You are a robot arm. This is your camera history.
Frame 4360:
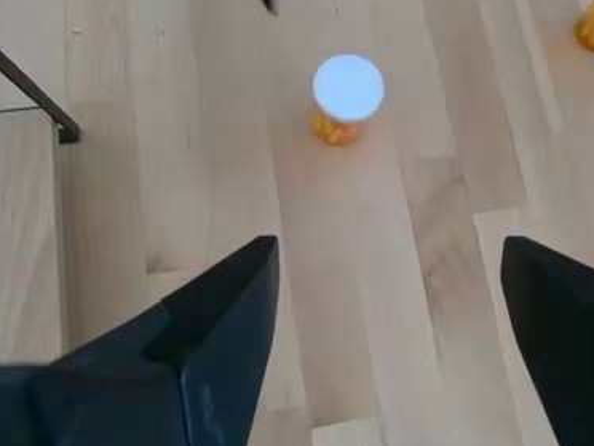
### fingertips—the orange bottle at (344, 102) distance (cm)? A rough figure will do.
23

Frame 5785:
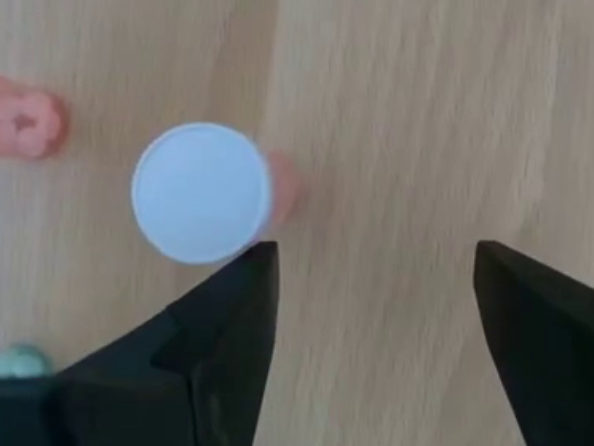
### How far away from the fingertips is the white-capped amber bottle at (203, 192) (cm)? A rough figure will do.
4

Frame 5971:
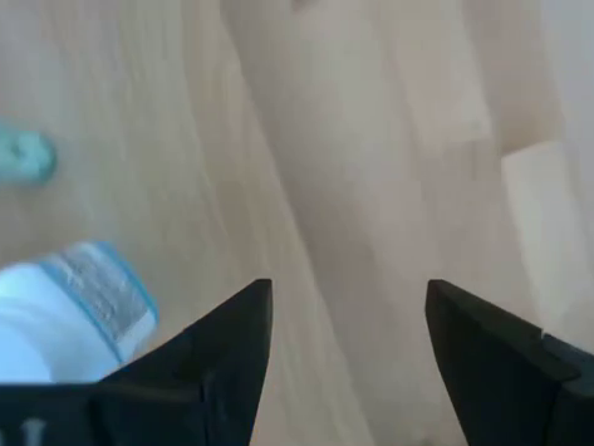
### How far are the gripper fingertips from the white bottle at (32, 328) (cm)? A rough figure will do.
8

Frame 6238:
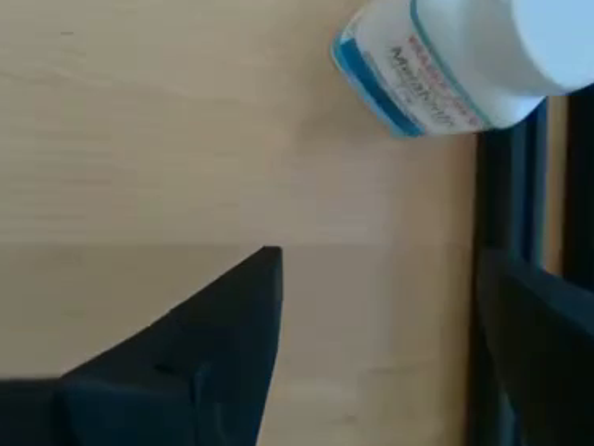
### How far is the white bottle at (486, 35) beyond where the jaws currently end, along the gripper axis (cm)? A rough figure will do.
4

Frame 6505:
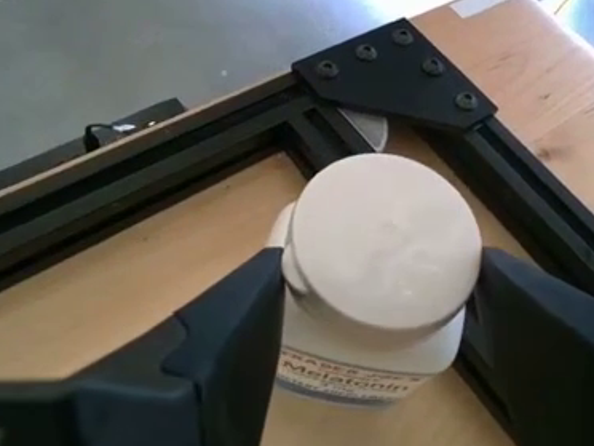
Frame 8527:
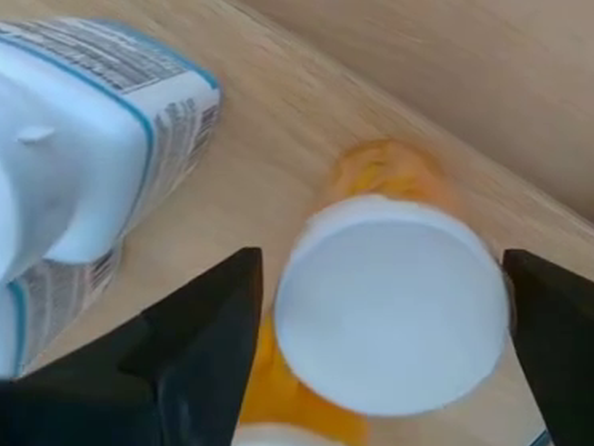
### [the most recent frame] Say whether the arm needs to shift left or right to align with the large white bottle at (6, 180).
left

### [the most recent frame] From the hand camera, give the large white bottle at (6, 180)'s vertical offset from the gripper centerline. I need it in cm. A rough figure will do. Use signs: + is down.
-3

